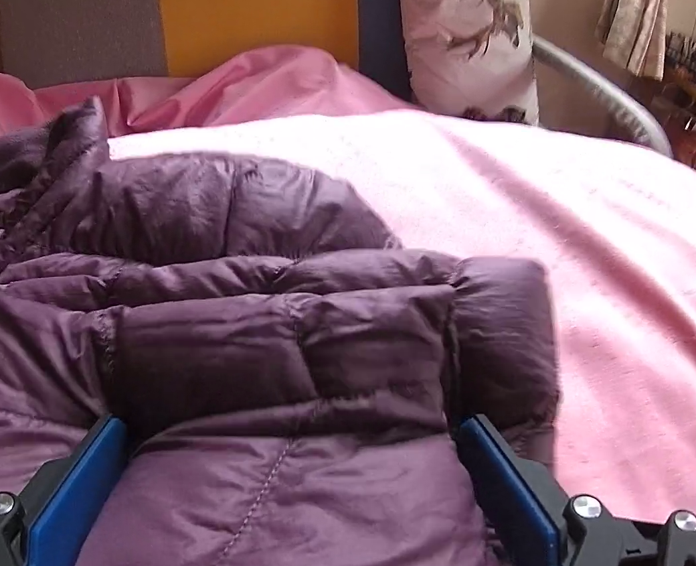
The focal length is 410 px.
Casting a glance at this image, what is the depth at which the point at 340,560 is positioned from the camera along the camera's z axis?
0.247 feet

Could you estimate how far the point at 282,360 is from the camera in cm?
10.2

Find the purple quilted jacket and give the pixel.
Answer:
(224,327)

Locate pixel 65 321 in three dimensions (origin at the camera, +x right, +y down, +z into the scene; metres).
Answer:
(-0.087, 0.011, 0.105)

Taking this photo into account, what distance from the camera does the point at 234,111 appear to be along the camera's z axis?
586mm

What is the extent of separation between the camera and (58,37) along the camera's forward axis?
530 millimetres

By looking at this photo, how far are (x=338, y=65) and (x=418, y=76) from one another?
6.37 inches

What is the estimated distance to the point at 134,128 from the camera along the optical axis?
1.912 ft

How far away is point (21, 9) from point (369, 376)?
2.999 feet

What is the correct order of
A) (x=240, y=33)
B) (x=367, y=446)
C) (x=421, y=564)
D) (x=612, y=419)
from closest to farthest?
(x=421, y=564) < (x=367, y=446) < (x=612, y=419) < (x=240, y=33)

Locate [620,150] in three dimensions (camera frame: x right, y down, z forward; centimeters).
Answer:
(23.4, -11.3, 27.9)

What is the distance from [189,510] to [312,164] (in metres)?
0.17

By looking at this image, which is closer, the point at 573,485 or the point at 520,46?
the point at 573,485

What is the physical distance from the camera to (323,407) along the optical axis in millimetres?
101

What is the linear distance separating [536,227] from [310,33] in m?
0.67

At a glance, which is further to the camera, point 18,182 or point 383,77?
point 383,77

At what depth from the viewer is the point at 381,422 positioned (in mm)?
102

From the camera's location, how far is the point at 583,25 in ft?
3.29
